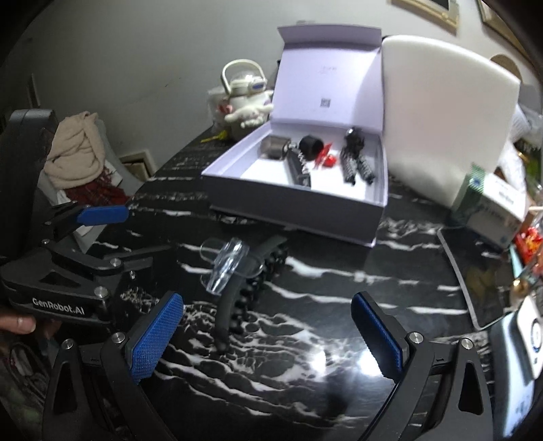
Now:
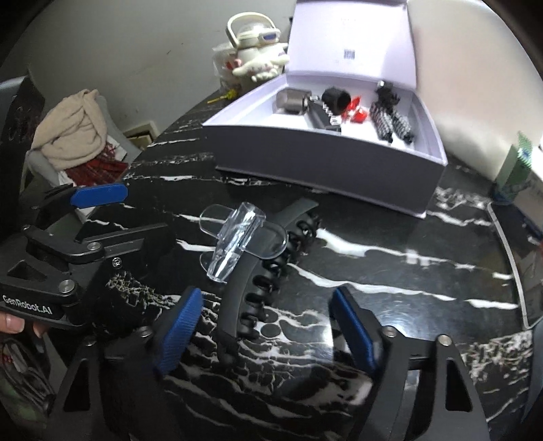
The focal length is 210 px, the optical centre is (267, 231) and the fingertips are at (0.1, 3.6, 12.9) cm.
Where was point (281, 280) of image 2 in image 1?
[259, 293]
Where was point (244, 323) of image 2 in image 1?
[233, 322]
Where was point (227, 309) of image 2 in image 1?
[222, 312]
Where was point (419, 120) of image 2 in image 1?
[379, 163]
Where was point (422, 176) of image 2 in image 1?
[368, 217]
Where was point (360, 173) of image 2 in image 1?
[321, 216]
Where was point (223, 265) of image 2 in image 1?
[218, 282]
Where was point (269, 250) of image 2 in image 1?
[251, 272]
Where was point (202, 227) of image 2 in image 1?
[202, 255]
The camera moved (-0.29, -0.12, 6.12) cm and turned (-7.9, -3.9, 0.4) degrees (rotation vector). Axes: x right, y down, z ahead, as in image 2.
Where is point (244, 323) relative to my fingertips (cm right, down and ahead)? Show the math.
Same point in image 1: (233, 322)
Lens distortion: small
With the camera's turn undone = (233, 322) rotated by (7.9, 3.9, -0.4) degrees = (249, 289)
Disparity in y = 289 − 323 = -34 px
Pixels from centre = 289 − 231 = 58 px
Depth = (focal length × move down − pixels from centre × move ahead) ÷ disparity = (210 × (-0.12) − 58 × 6.12) ÷ (-34) = (-25.2 − 354.96) ÷ (-34) = -380.16 ÷ (-34) = 11.2 cm
Right of the camera ≈ -1.4 cm
Down from the camera ≈ 5.3 cm
From the fingertips = (right, down, depth) − fingertips = (-1.4, 5.3, 11.2) − (0.1, 3.6, 12.9) = (-1.5, 1.7, -1.7) cm
Between the fingers? maybe
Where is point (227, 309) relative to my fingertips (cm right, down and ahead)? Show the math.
Same point in image 1: (222, 312)
Lens distortion: too large to triangulate
Depth ≈ 11.8 cm
Right of the camera ≈ -2.4 cm
Down from the camera ≈ 4.7 cm
From the fingertips = (right, down, depth) − fingertips = (-2.4, 4.7, 11.8) − (0.1, 3.6, 12.9) = (-2.5, 1.1, -1.1) cm
Between the fingers? maybe
